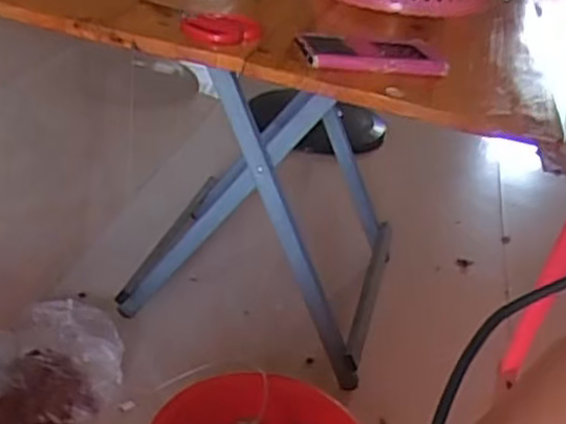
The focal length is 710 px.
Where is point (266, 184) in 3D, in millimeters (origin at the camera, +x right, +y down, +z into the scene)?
(-23, -38, 989)

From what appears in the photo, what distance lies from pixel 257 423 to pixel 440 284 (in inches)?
25.60

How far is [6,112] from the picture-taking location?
3.490 feet

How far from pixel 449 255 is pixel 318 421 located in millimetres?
699

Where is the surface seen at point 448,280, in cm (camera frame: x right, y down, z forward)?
(35.5, 14.6, 152.1)

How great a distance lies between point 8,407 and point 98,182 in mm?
582

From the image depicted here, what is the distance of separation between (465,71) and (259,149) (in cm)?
28.5

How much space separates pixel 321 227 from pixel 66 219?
0.507 meters

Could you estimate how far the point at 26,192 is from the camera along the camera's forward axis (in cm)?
126.4

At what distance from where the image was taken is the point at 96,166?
138.0 cm

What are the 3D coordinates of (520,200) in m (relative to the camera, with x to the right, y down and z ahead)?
(0.671, -0.032, 2.003)

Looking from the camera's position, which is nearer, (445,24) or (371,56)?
(371,56)

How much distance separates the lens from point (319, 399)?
991 mm

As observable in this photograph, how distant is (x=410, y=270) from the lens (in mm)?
1517

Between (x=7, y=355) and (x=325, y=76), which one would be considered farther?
(x=7, y=355)

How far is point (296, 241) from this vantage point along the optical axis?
1.032 m

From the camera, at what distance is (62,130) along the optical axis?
1.205 m

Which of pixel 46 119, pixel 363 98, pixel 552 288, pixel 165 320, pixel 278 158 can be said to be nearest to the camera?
pixel 552 288

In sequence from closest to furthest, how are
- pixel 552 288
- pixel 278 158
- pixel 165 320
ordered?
pixel 552 288, pixel 278 158, pixel 165 320

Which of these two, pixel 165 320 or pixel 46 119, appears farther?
pixel 165 320

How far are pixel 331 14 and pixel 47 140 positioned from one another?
0.523 meters

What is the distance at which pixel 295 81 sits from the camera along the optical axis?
2.413 ft

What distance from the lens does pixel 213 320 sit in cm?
139.1
